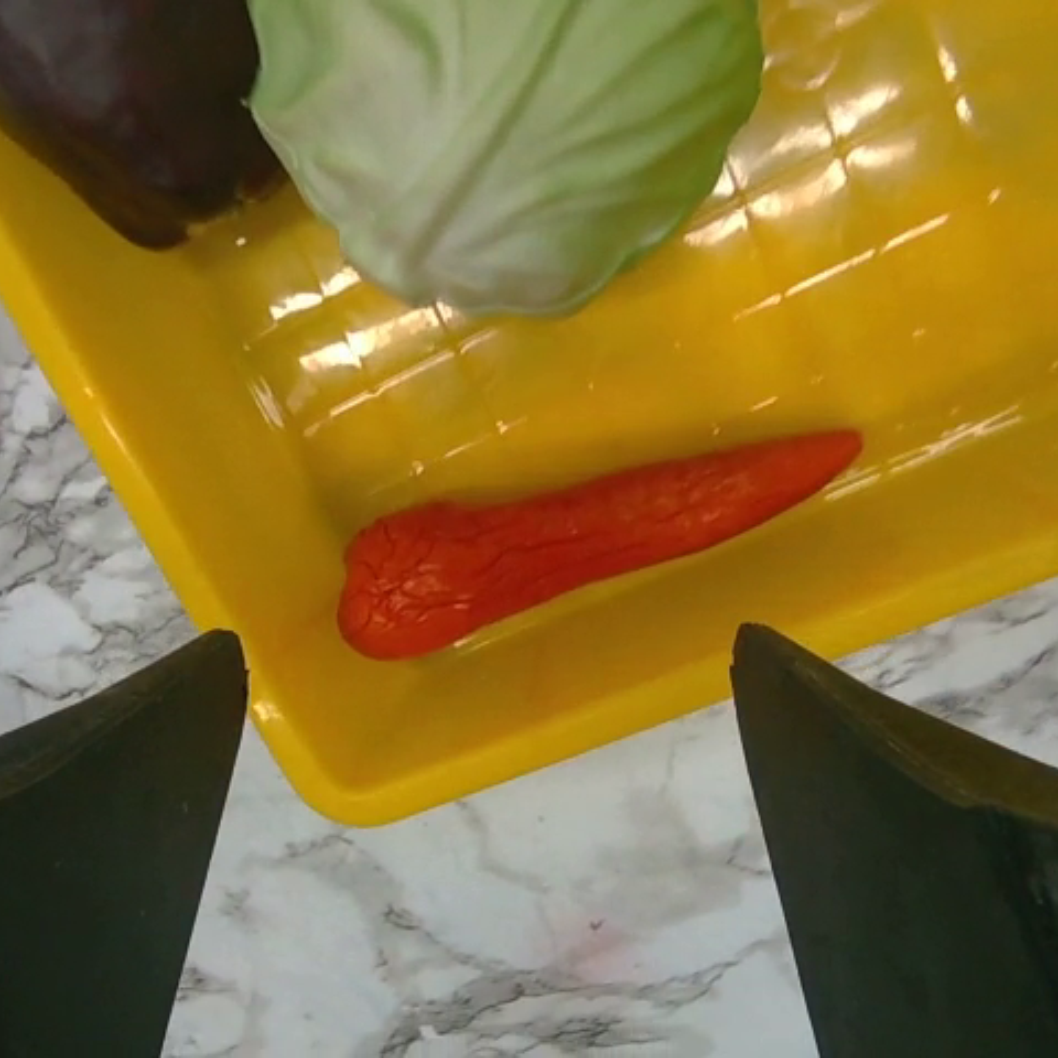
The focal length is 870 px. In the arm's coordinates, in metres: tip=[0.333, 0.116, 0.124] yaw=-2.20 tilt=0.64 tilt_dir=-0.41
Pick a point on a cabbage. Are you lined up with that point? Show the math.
Cabbage: pixel (499, 153)
Spot straight below the gripper: (545, 537)
Gap right in the image ≈ -0.001 m
Gap up in the image ≈ 0.082 m
Image right, in the arm's axes = (cos(yaw), sin(yaw)) = (cos(-2.20), sin(-2.20)) = (-0.589, -0.808)
Image up, in the arm's axes = (-sin(yaw), cos(yaw)) = (0.808, -0.589)
Move = gap right × image right + gap up × image up = -0.001 × (-0.589, -0.808) + 0.082 × (0.808, -0.589) = (0.067, -0.047) m
Goal = tip + move = (0.333, 0.116) + (0.067, -0.047) = (0.400, 0.069) m
Length of the move = √(0.067² + (-0.047)²) = 0.082 m
Lined up (within 0.02 m)? 0.082 ≥ 0.02, so no
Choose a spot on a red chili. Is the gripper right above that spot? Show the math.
Red chili: pixel (439, 571)
Spot straight below the gripper: (545, 537)
Gap right in the image ≈ -0.026 m
Gap up in the image ≈ -0.008 m
Image right, in the arm's axes = (cos(yaw), sin(yaw)) = (cos(-2.20), sin(-2.20)) = (-0.589, -0.808)
Image up, in the arm's axes = (-sin(yaw), cos(yaw)) = (0.808, -0.589)
Move = gap right × image right + gap up × image up = -0.026 × (-0.589, -0.808) + (-0.008) × (0.808, -0.589) = (0.009, 0.026) m
Goal = tip + move = (0.333, 0.116) + (0.009, 0.026) = (0.342, 0.142) m
Length of the move = √(0.009² + 0.026²) = 0.028 m
Lined up (within 0.02 m)? 0.028 ≥ 0.02, so no
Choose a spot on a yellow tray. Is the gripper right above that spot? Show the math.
Yellow tray: pixel (953, 243)
Spot straight below the gripper: (545, 537)
Gap right in the image ≈ 0.101 m
Gap up in the image ≈ 0.072 m
Image right, in the arm's axes = (cos(yaw), sin(yaw)) = (cos(-2.20), sin(-2.20)) = (-0.589, -0.808)
Image up, in the arm's axes = (-sin(yaw), cos(yaw)) = (0.808, -0.589)
Move = gap right × image right + gap up × image up = 0.101 × (-0.589, -0.808) + 0.072 × (0.808, -0.589) = (-0.001, -0.124) m
Goal = tip + move = (0.333, 0.116) + (-0.001, -0.124) = (0.332, -0.008) m
Length of the move = √((-0.001)² + (-0.124)²) = 0.124 m
Lined up (within 0.02 m)? 0.124 ≥ 0.02, so no
